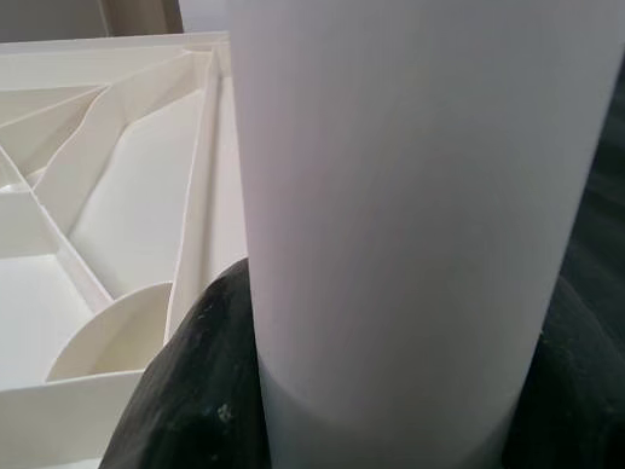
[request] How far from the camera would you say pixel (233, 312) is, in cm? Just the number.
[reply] 6.7
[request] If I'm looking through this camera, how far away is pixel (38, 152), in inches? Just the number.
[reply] 9.7
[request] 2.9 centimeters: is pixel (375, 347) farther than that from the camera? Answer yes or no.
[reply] yes
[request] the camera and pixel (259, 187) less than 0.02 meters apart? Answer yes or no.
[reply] no
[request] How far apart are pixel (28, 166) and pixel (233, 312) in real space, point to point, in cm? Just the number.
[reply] 22.1
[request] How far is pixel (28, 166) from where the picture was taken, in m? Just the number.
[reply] 0.241
